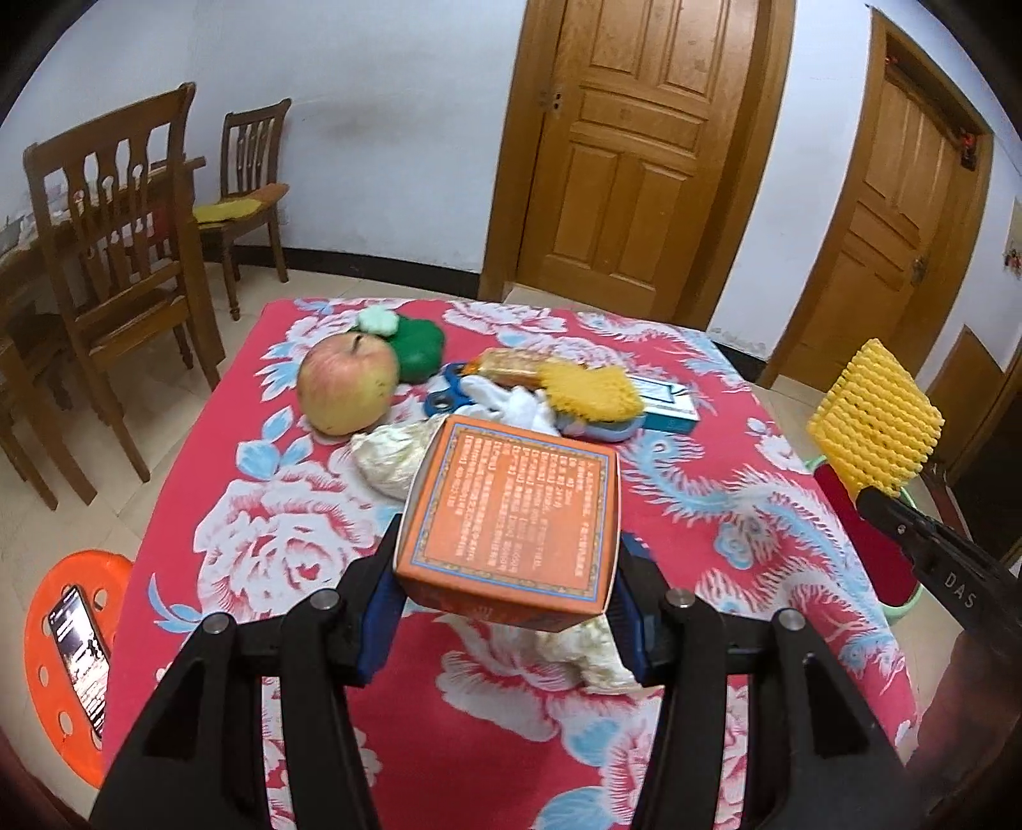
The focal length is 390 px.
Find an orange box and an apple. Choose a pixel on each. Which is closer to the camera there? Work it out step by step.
Orange box: at (512, 517), depth ≈ 8.7 cm
Apple: at (349, 373), depth ≈ 23.2 cm
Depths: 8.7 < 23.2
Answer: orange box
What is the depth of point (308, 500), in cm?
22.5
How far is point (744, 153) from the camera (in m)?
1.000
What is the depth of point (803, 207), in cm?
100.8
